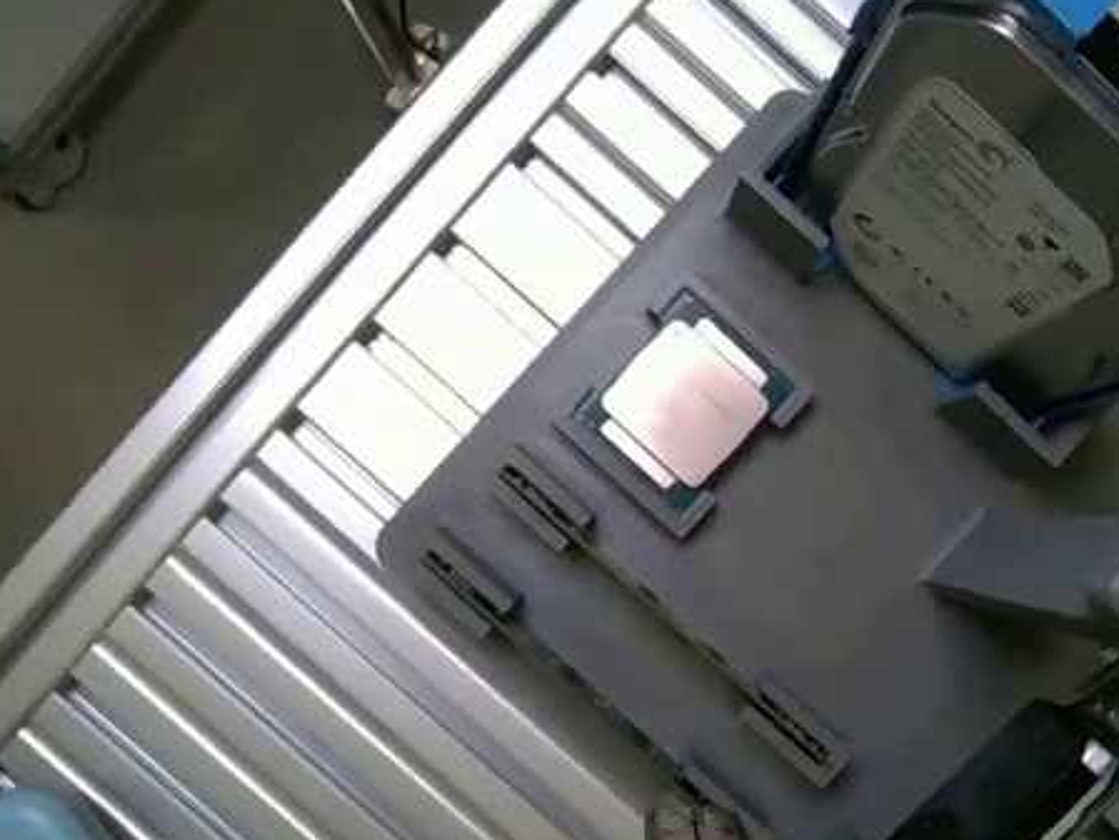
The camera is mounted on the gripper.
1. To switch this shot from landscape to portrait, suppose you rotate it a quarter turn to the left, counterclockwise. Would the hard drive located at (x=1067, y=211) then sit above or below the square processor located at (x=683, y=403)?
above
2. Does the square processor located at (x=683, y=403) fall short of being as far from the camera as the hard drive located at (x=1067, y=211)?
no
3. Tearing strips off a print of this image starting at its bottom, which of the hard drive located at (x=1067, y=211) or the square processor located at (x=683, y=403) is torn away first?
the square processor
